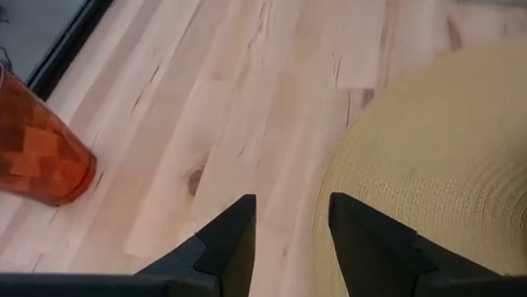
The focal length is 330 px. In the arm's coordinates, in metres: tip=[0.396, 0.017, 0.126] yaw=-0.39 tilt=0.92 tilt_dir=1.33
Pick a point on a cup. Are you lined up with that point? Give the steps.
Cup: at (6, 136)
Going straight down, the gripper lands at: (319, 284)
Offset right in the picture ≈ -0.208 m
Offset up in the picture ≈ 0.090 m
Picture right, in the arm's axes = (cos(yaw), sin(yaw)) = (cos(-0.39), sin(-0.39)) = (0.925, -0.380)
Picture up, in the arm's axes = (-sin(yaw), cos(yaw)) = (0.380, 0.925)
Move = offset right × picture right + offset up × picture up = -0.208 × (0.925, -0.380) + 0.090 × (0.380, 0.925) = (-0.158, 0.162) m
New position = tip + move = (0.396, 0.017) + (-0.158, 0.162) = (0.238, 0.179) m
Distance to move = √((-0.158)² + 0.162²) = 0.226 m
Lined up (within 0.02 m)? 0.226 ≥ 0.02, so no
